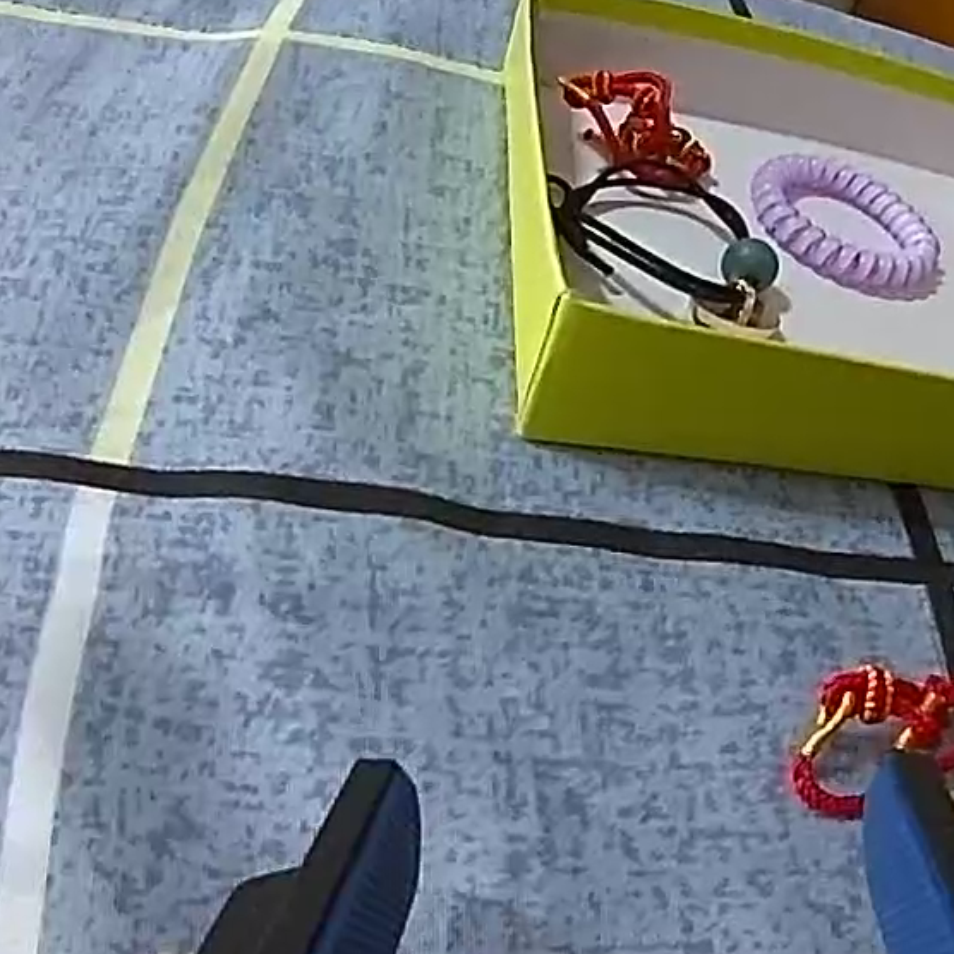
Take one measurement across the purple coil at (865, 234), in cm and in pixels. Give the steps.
Real size ≈ 5.6 cm
Edge pixels: (752, 178), (940, 272)
Size in pixels = √((940 − 752)² + (272 − 178)²) = 210 px
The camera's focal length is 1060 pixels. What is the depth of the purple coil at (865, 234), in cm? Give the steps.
Depth = focal length × real size ÷ size in pixels = 1060 × 5.6 ÷ 210 = 28.3 cm
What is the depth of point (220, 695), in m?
0.146
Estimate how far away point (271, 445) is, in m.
0.177
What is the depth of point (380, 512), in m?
0.174
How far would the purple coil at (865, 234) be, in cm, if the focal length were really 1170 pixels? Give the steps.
Depth = focal length × real size ÷ size in pixels = 1170 × 5.6 ÷ 210 = 31.2 cm
